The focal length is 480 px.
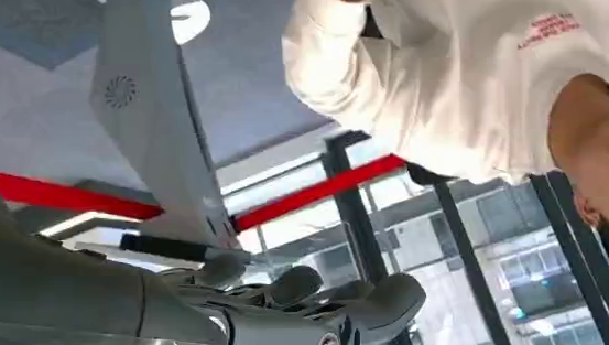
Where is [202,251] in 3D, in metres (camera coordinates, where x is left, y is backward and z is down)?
(0.223, -1.028, 0.172)

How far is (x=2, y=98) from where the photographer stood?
6.084 ft

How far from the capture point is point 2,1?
1417 mm

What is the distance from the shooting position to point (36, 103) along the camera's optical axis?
6.432ft

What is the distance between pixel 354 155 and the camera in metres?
3.575

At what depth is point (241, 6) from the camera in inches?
72.73

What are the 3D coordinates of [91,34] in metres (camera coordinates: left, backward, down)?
(0.765, -1.689, -0.495)

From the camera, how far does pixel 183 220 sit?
107.8 cm

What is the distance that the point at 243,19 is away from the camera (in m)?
1.931

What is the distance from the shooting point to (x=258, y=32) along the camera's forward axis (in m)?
2.051

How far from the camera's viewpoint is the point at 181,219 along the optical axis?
1.080 metres
